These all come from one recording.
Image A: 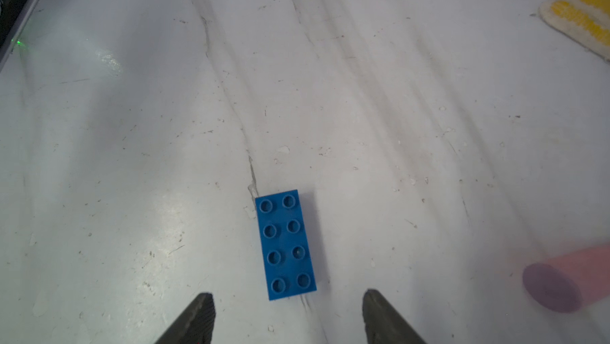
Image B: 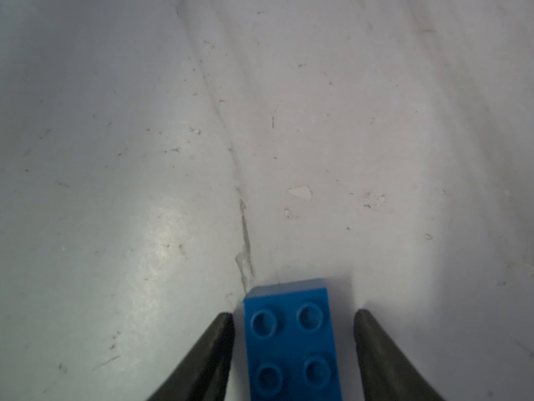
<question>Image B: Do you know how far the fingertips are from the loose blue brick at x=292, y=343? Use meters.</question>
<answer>0.013m.</answer>
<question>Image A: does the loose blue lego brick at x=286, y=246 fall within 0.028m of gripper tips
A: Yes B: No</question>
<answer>B</answer>
